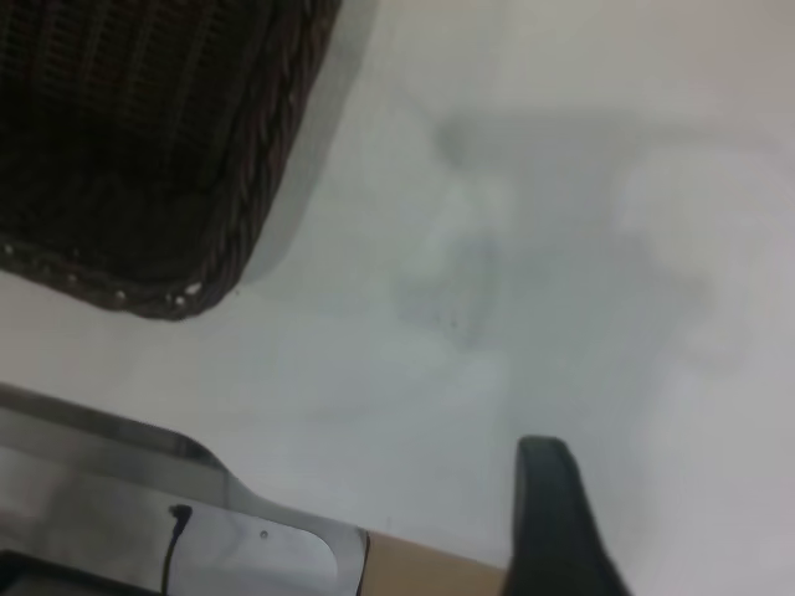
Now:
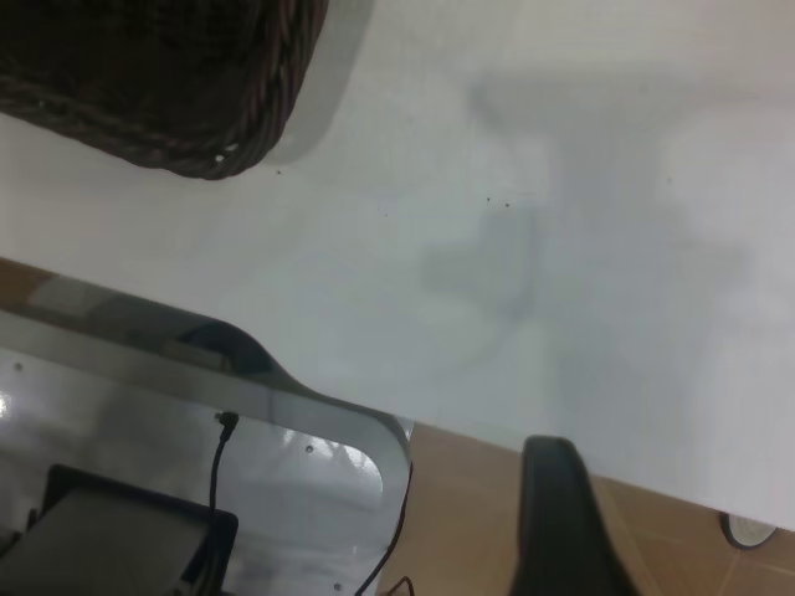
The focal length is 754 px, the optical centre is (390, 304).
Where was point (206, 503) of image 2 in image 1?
[158, 590]
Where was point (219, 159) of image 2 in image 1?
[180, 301]
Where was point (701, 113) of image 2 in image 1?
[631, 247]
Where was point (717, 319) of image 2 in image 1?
[651, 435]
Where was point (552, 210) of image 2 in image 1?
[496, 331]
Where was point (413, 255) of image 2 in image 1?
[365, 371]
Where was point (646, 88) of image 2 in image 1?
[581, 223]
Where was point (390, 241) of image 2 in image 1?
[344, 358]
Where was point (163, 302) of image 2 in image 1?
[120, 415]
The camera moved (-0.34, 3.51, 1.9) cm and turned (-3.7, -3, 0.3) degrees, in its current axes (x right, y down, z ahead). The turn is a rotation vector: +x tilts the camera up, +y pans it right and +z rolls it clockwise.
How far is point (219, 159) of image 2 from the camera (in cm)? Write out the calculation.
Same point in image 1: (180, 301)
Lens distortion: small
Without the rotation = (180, 301) rotated by (3.7, 3, -0.3) degrees = (221, 254)
Parallax in y = 254 - 159 = 95 px
Pixels from centre = 254 - 304 = -50 px
Depth = (focal length * move down - pixels from centre * move ahead) / parallax = (754 * 3.51 - (-50) * 1.9) / 95 = (2646.54 - (-95)) / 95 = 2741.54 / 95 = 28.9 cm
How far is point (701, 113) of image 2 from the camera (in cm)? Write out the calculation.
Same point in image 1: (631, 247)
Lens distortion: small
Without the rotation = (631, 247) rotated by (3.7, 3, -0.3) degrees = (677, 195)
Parallax in y = 195 - 113 = 82 px
Pixels from centre = 195 - 304 = -109 px
Depth = (focal length * move down - pixels from centre * move ahead) / parallax = (754 * 3.51 - (-109) * 1.9) / 82 = (2646.54 - (-207.1)) / 82 = 2853.64 / 82 = 34.8 cm
